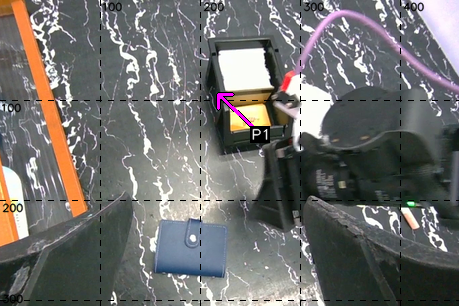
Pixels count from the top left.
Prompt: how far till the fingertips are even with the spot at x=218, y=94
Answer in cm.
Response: 32.5 cm.

